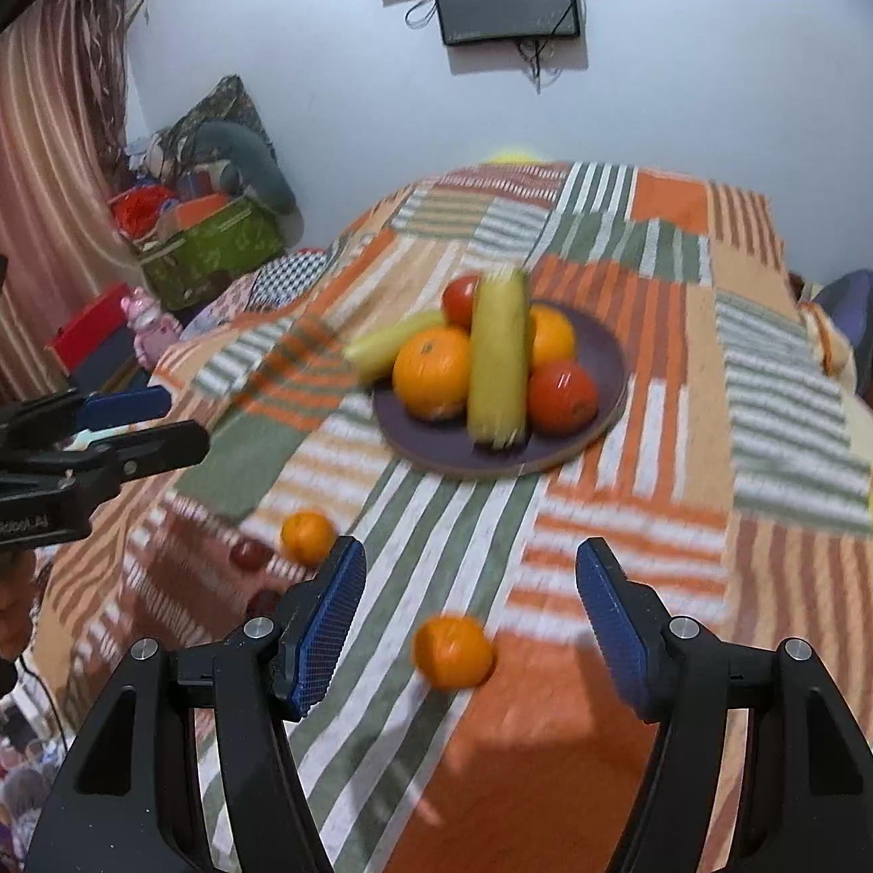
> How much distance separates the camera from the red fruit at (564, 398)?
9.7 in
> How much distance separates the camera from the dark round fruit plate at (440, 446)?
11.1 in
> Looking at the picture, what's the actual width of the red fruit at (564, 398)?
1.7 in
